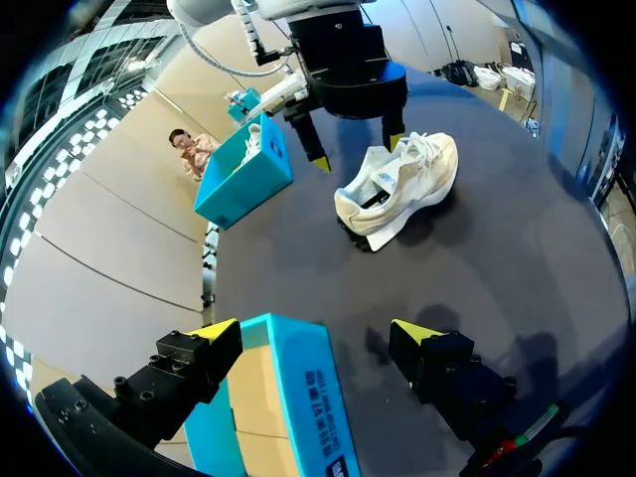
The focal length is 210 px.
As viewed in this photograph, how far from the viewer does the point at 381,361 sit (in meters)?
0.278

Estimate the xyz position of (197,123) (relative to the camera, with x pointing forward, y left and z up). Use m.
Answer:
(2.191, 1.620, 1.639)

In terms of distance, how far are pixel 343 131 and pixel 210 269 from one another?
6.720 ft

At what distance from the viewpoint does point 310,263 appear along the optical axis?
1.417 ft

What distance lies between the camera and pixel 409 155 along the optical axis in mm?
285

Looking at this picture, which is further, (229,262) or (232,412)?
(229,262)

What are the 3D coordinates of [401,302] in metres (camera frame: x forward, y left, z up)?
(0.304, -0.136, -0.093)

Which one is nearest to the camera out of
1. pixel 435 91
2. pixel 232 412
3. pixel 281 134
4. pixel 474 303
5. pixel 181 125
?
pixel 474 303

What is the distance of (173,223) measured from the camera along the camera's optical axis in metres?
1.854

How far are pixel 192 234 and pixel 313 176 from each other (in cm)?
205.8

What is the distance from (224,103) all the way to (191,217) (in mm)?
1458

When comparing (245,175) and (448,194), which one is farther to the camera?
(245,175)

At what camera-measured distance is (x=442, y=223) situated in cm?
31.7

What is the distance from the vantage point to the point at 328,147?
57.7cm

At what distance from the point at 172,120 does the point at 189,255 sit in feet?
6.521

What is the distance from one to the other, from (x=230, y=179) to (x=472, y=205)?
57.4 cm

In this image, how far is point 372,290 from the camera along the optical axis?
1.113 feet

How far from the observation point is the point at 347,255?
0.394 metres

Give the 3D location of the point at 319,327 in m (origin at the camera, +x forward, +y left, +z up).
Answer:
(0.336, -0.006, -0.142)

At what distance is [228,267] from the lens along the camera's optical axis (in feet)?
1.911

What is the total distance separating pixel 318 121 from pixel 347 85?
0.677 meters

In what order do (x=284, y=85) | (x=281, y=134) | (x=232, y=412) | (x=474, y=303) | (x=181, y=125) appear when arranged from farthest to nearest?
(x=181, y=125) → (x=284, y=85) → (x=281, y=134) → (x=232, y=412) → (x=474, y=303)

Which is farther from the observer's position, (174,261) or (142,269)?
(174,261)
